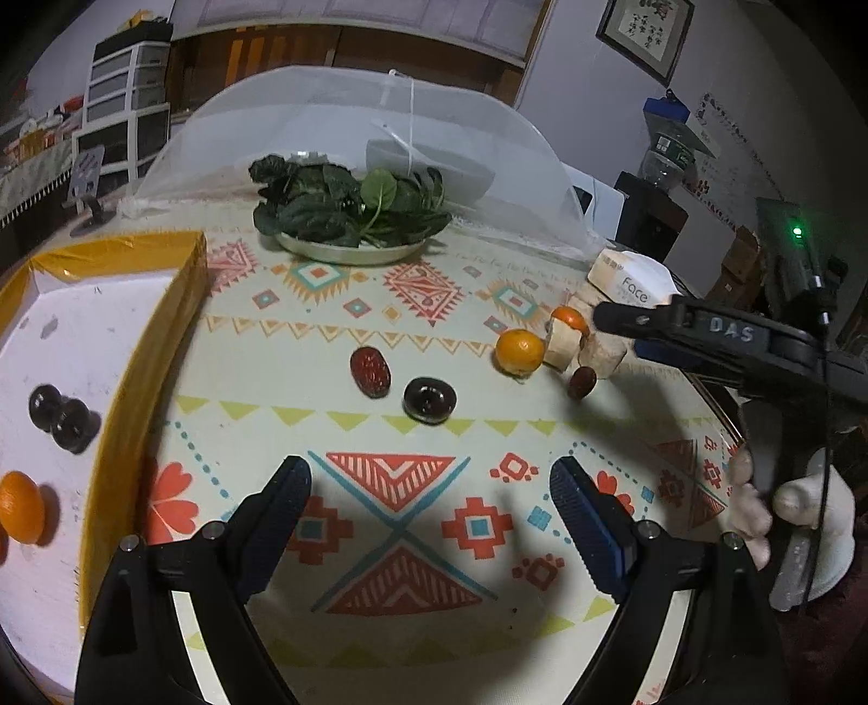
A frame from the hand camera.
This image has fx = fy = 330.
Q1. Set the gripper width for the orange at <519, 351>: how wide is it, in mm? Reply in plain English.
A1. The orange at <519, 351> measures 33 mm across.

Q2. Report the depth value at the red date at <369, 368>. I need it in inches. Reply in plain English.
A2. Measured from the camera, the red date at <369, 368> is 7.2 in away.

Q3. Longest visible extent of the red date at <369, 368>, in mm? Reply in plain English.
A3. Along its longest axis, the red date at <369, 368> measures 32 mm.

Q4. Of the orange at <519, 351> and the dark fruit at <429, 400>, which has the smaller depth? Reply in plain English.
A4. For the orange at <519, 351> versus the dark fruit at <429, 400>, closer to the camera is the dark fruit.

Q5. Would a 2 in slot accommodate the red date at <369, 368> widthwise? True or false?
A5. true

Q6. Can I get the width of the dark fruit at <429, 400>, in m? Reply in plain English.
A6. A gripper closing on the dark fruit at <429, 400> needs an opening of about 0.028 m.

